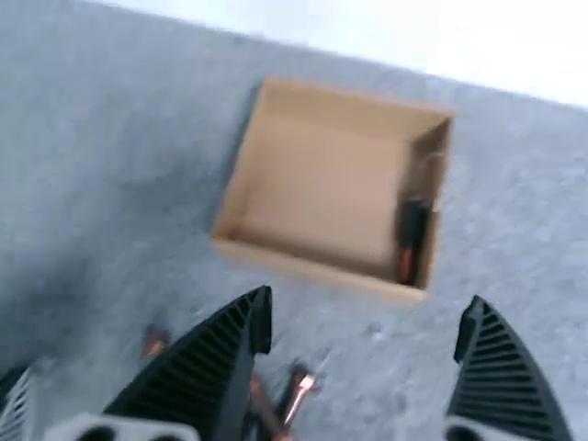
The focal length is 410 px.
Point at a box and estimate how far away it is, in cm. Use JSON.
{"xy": [329, 160], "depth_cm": 36.9}
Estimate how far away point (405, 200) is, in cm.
34.8
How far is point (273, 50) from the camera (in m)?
0.417
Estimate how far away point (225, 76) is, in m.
0.409
